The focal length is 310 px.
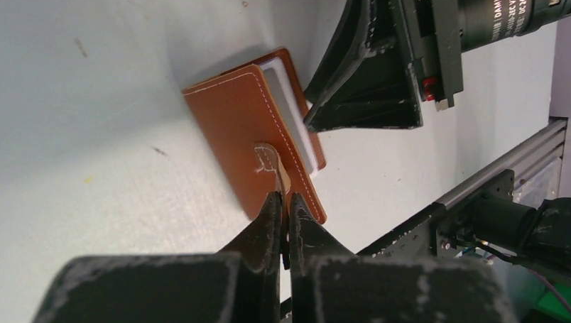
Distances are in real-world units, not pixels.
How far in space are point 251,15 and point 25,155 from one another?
16.0cm

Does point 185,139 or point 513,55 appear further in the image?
point 513,55

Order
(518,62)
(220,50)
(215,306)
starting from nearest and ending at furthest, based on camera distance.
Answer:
(215,306) < (220,50) < (518,62)

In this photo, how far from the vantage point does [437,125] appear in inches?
13.90

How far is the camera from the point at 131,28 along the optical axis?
179 mm

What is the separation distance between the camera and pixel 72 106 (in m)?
0.171

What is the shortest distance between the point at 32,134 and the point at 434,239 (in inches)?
16.00

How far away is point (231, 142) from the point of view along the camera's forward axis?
18.7 centimetres

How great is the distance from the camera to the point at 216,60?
208 mm

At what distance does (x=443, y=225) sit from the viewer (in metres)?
0.382

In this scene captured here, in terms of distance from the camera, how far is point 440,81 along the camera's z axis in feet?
0.542

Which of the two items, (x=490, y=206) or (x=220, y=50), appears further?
(x=490, y=206)

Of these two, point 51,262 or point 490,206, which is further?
point 490,206

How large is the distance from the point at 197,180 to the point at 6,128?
105mm

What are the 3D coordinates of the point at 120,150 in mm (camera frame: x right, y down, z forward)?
(-101, -7, 188)

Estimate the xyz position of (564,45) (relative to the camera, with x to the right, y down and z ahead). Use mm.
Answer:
(482, -201, 516)

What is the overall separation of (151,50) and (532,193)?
0.635 meters

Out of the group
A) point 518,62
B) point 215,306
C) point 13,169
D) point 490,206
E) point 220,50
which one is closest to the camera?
point 215,306

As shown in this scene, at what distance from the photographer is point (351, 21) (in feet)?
0.624

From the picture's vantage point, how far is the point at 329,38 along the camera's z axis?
251 millimetres

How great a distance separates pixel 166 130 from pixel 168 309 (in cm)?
18.5

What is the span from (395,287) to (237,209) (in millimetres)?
214

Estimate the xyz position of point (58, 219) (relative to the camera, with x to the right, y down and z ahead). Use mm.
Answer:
(-132, 34, 178)
